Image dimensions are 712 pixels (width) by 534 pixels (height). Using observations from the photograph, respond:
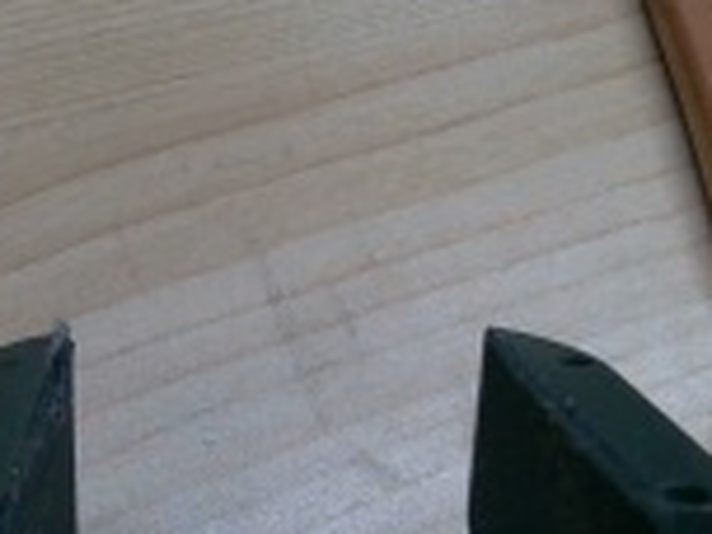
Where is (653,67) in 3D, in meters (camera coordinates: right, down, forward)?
(0.049, -0.033, 0.186)

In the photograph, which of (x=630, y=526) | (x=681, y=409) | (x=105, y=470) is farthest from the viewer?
(x=681, y=409)

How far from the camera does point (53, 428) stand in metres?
0.090

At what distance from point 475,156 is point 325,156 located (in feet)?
0.079

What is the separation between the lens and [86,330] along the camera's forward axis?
0.145 meters

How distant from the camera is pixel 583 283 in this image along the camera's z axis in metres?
0.163

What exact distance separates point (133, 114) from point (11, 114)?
0.065 ft

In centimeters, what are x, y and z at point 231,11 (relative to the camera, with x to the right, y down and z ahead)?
(-2.2, -4.4, 17.7)

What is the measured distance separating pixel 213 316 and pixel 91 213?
0.026 m

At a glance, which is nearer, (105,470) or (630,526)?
(630,526)

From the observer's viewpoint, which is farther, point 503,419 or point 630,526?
point 503,419

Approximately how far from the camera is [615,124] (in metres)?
0.179

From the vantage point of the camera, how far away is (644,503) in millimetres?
75

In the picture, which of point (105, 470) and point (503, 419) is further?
point (105, 470)

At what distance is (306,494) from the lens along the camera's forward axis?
13.9 centimetres

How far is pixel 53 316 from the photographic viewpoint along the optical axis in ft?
0.476

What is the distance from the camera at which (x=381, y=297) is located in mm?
156

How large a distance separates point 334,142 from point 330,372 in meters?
0.040

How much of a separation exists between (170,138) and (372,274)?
0.039m

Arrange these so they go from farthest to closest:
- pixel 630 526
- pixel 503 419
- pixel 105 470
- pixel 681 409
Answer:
1. pixel 681 409
2. pixel 105 470
3. pixel 503 419
4. pixel 630 526

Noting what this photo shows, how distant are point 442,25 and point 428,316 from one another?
5.6 centimetres

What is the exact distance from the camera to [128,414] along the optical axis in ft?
0.459

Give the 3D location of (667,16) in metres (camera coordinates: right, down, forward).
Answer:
(0.050, -0.041, 0.184)
